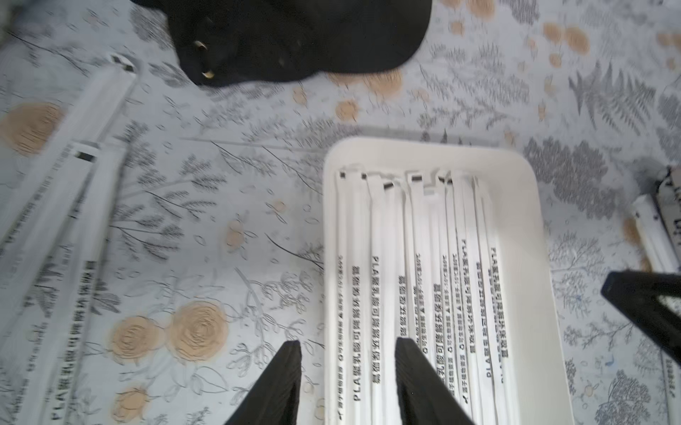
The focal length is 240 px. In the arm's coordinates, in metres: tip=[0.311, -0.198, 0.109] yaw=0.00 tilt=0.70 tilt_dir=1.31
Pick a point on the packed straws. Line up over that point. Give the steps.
Packed straws: pixel (424, 258)
Going straight down, the gripper lands at: (317, 308)
Offset right in the picture ≈ 0.091 m
Offset up in the picture ≈ 0.036 m
Picture right, in the arm's axes = (cos(yaw), sin(yaw)) = (cos(0.00), sin(0.00)) = (1.000, 0.000)
Picture up, in the arm's axes = (-sin(yaw), cos(yaw)) = (0.000, 1.000)
Move = offset right × picture right + offset up × picture up = 0.091 × (1.000, 0.000) + 0.036 × (0.000, 1.000) = (0.091, 0.036) m
Goal = tip + move = (0.311, -0.198) + (0.091, 0.036) = (0.402, -0.162) m
Distance to move = √(0.091² + 0.036²) = 0.098 m
Lined up before moving (within 0.02 m)? 0.098 ≥ 0.02, so no
